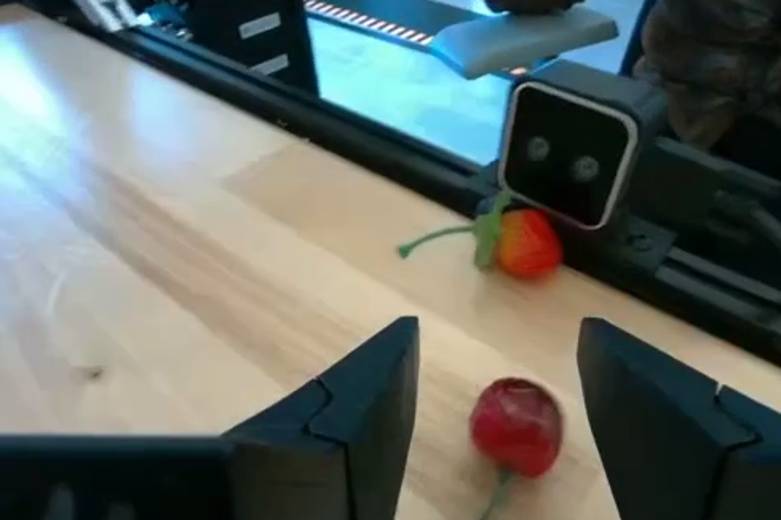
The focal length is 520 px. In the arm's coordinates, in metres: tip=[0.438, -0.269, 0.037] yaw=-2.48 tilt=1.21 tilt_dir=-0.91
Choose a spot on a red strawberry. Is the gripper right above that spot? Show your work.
Red strawberry: pixel (531, 251)
Where the gripper would land: (498, 397)
Gap right in the image: about 0.015 m
Gap up in the image: about 0.058 m
Image right, in the arm's axes = (cos(yaw), sin(yaw)) = (cos(-2.48), sin(-2.48)) = (-0.789, -0.614)
Image up, in the arm's axes = (-sin(yaw), cos(yaw)) = (0.614, -0.789)
Move = gap right * image right + gap up * image up = 0.015 * (-0.789, -0.614) + 0.058 * (0.614, -0.789) = (0.024, -0.055) m
New position = tip + move = (0.438, -0.269) + (0.024, -0.055) = (0.462, -0.324) m
Distance to move = sqrt(0.024^2 + (-0.055)^2) = 0.060 m
Lined up (within 0.02 m)? 0.060 >= 0.02, so no
